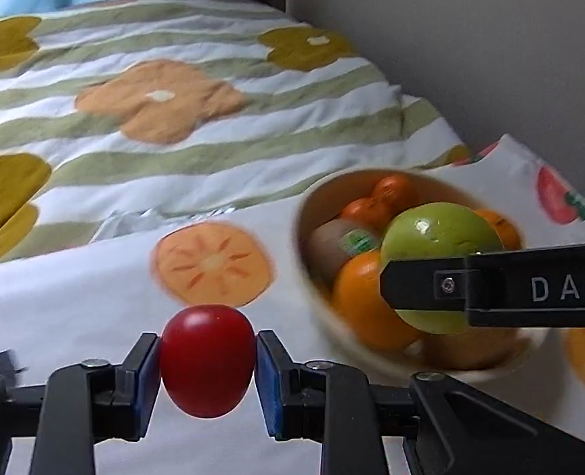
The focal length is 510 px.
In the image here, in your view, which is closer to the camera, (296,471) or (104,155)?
(296,471)

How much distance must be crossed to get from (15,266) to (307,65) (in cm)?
80.8

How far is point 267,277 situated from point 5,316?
179mm

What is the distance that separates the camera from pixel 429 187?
1.352ft

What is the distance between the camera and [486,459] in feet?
0.229

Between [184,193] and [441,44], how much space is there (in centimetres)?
72.9

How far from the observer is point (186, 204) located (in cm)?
66.1

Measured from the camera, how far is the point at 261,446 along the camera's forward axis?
25.9 cm

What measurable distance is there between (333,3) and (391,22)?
0.750 feet

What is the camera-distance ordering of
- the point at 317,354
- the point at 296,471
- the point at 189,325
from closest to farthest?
1. the point at 189,325
2. the point at 296,471
3. the point at 317,354

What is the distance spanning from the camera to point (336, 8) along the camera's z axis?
1304 millimetres

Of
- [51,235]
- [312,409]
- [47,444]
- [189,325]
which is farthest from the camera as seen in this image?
[51,235]

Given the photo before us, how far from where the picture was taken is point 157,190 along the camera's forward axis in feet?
2.178

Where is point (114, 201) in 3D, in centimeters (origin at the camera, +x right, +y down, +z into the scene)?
(-23.1, -4.7, 62.7)

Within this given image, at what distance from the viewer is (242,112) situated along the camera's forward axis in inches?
33.53

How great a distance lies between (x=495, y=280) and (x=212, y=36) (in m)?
1.056

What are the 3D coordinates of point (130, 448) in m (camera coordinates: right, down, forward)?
(-0.083, 0.114, 0.242)

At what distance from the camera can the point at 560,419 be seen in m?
0.301

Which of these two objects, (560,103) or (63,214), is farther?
(560,103)

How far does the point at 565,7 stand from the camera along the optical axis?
76.9 centimetres

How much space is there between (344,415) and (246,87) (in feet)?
2.924

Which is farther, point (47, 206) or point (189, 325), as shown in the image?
point (47, 206)

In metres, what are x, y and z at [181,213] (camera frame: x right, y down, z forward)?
(-0.144, -0.031, 0.646)
